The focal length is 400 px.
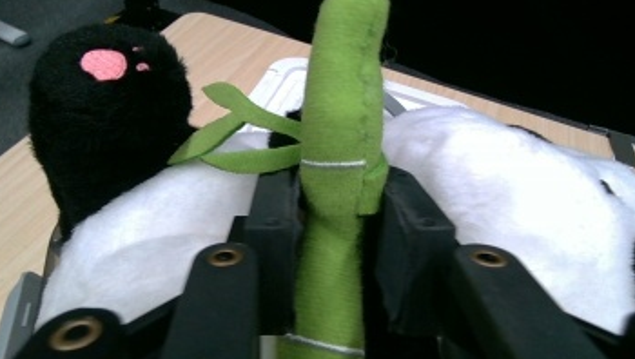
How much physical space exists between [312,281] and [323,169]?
0.085ft

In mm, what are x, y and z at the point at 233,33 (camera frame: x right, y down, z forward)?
(-110, -189, 504)

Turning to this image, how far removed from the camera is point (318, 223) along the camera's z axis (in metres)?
0.09

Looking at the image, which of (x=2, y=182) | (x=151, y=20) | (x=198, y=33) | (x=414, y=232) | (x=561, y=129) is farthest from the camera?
(x=151, y=20)

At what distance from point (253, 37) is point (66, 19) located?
5.112 ft

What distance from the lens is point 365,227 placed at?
9.3 cm

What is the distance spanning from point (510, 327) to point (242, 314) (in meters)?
0.04

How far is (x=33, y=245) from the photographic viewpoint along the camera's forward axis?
0.29 m

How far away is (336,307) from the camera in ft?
0.29

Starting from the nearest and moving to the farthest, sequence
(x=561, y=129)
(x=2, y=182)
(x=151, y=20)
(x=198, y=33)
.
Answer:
(x=2, y=182), (x=561, y=129), (x=198, y=33), (x=151, y=20)

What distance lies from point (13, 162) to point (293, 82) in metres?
0.28

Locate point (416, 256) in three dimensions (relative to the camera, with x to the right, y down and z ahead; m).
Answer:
(0.018, 0.014, 0.074)

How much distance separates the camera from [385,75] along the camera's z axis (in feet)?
1.55

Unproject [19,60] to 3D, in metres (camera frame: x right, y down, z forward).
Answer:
(-1.105, -0.440, 1.394)

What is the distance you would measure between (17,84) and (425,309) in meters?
1.68

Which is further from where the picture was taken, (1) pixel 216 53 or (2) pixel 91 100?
(1) pixel 216 53

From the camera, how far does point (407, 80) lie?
469 millimetres

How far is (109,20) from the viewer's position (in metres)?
1.62

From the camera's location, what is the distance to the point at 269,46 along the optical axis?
0.49 metres

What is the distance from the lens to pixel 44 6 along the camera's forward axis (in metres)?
1.65

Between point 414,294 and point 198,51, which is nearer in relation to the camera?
point 414,294

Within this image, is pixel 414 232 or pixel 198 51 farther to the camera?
pixel 198 51

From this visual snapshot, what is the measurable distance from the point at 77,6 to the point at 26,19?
20.7 centimetres
